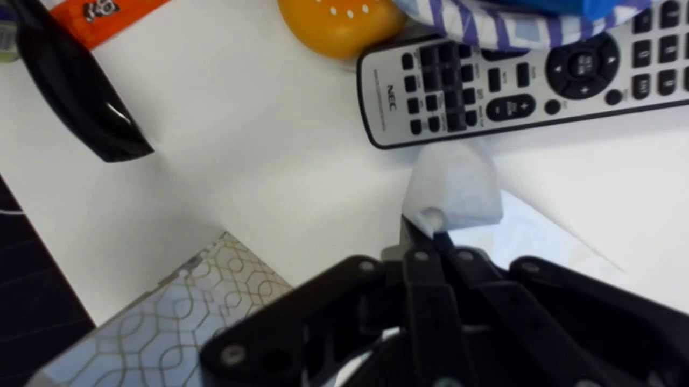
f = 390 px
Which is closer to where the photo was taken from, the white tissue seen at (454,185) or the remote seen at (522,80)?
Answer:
white tissue
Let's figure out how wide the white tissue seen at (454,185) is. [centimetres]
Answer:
3.8
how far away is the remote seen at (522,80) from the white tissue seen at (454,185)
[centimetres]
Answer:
7.2
